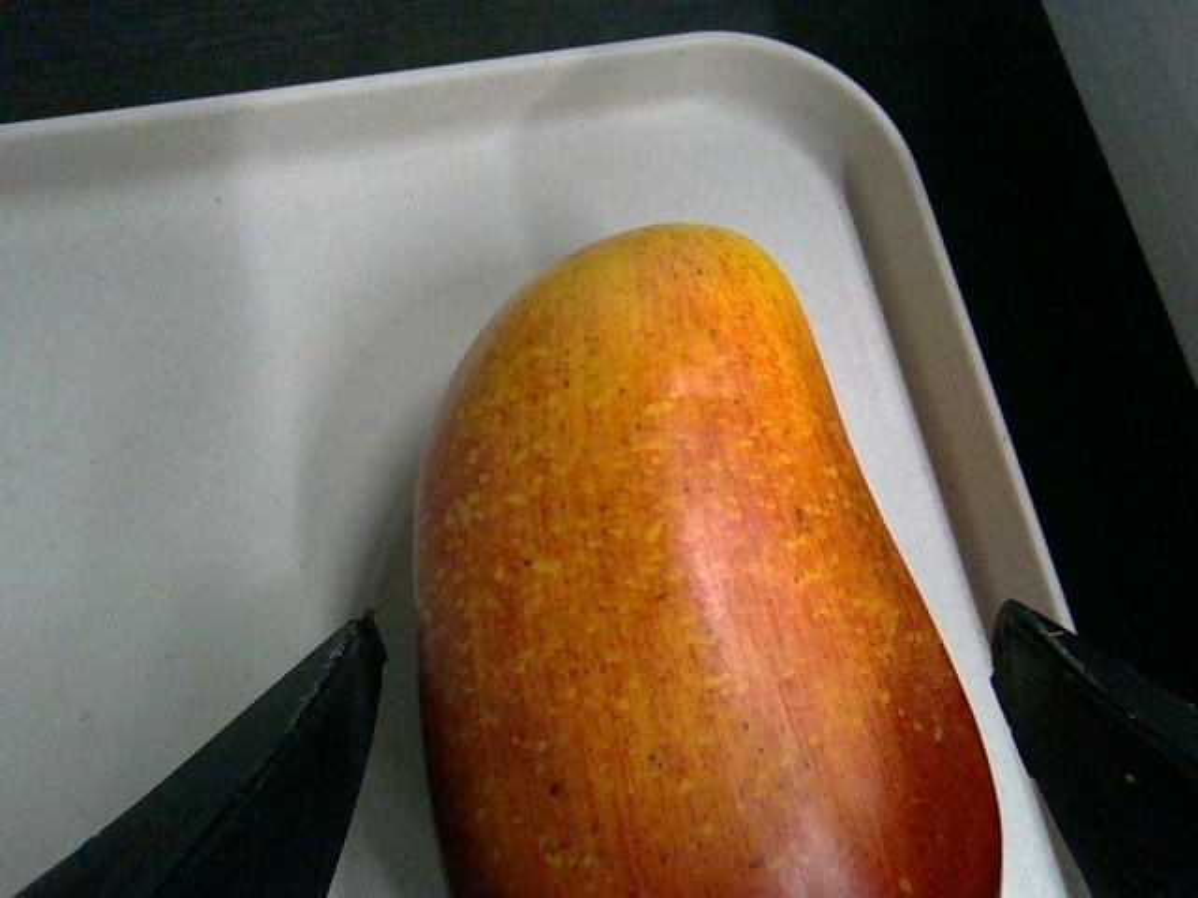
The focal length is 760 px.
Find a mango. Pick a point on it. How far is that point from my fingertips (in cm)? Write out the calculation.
Where the fingertips would meet: at (683, 636), depth: about 10.0 cm
Mango: at (693, 601), depth: about 7.0 cm
Forward = object depth - fingertip depth = 7.0 - 10.0 = -3.0 cm
Right of the fingertips: about -0.2 cm
Down from the fingertips: about -1.0 cm
Total distance = sqrt(forward^2 + right^2 + down^2) = sqrt((-3.0)^2 + (-0.2)^2 + (-1.0)^2) = 3.2 cm
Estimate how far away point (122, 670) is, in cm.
11.6
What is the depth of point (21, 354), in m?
0.126
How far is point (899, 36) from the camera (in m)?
0.159
